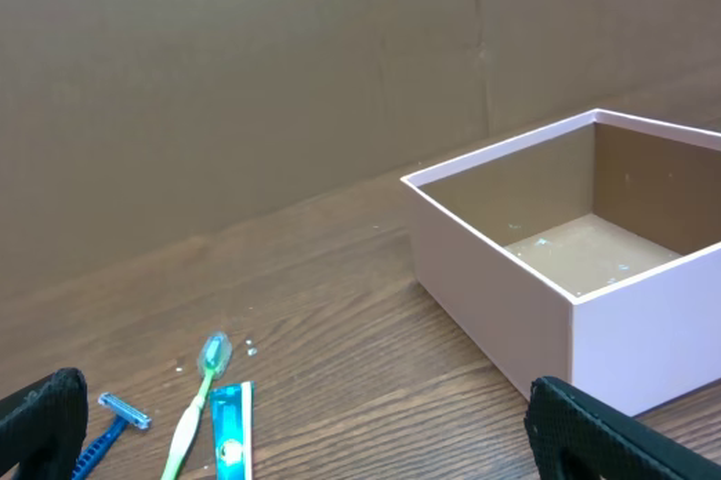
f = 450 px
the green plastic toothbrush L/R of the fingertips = left
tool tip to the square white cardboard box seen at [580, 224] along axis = 30.1 cm
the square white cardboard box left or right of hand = right
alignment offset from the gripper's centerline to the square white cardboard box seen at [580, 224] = 24.7 cm to the right; 10.1 cm down
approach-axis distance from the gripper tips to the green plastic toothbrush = 22.1 cm
